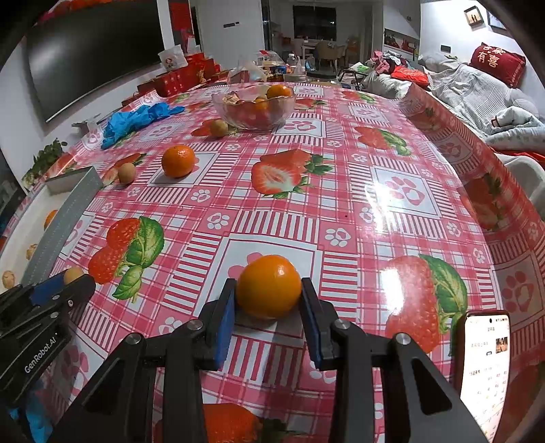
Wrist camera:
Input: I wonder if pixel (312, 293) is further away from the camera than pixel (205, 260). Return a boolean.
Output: false
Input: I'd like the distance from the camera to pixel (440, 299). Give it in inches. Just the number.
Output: 4.3
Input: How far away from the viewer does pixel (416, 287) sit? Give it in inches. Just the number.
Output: 4.7
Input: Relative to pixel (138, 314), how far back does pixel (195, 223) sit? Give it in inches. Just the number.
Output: 2.0
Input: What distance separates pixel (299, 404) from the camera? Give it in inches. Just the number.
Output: 3.3
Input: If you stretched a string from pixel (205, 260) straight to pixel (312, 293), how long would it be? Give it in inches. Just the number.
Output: 3.3
